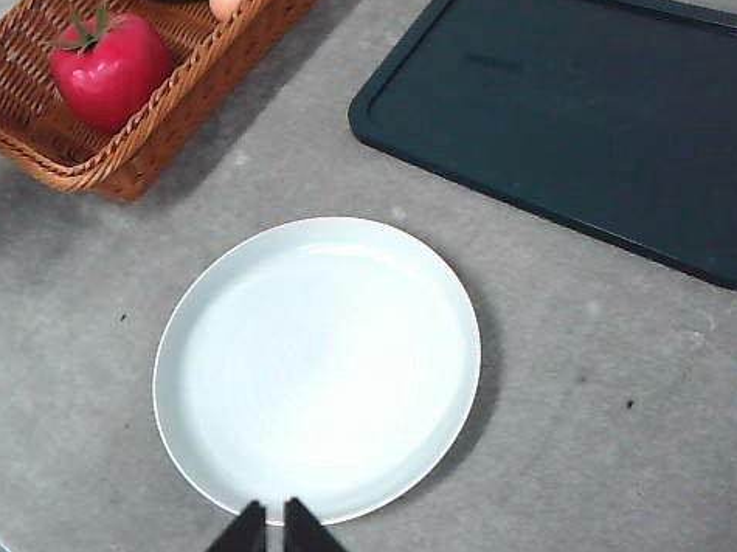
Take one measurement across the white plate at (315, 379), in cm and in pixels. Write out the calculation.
True size ≈ 18.5 cm
Edge pixels: (155, 370), (478, 370)
Size in the image = 478 - 155 = 323 px
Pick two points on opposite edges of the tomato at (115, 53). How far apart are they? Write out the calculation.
True size ≈ 8.0 cm
Edge pixels: (67, 102), (147, 22)
Size in the image = √((147 - 67)² + (102 - 22)²) = 113 px
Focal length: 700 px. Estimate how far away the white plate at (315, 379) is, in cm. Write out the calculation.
Distance = focal length × true size / size in the image = 700 × 18.5 / 323 = 40.1 cm
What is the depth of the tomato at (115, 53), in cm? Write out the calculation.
Distance = focal length × true size / size in the image = 700 × 8.0 / 113 = 49.6 cm
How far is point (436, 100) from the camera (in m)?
0.451
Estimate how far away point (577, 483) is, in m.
0.336
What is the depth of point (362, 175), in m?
0.449
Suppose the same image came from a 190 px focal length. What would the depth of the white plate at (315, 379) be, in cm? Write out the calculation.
Distance = focal length × true size / size in the image = 190 × 18.5 / 323 = 10.9 cm
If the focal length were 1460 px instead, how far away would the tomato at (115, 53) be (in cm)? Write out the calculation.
Distance = focal length × true size / size in the image = 1460 × 8.0 / 113 = 103.4 cm
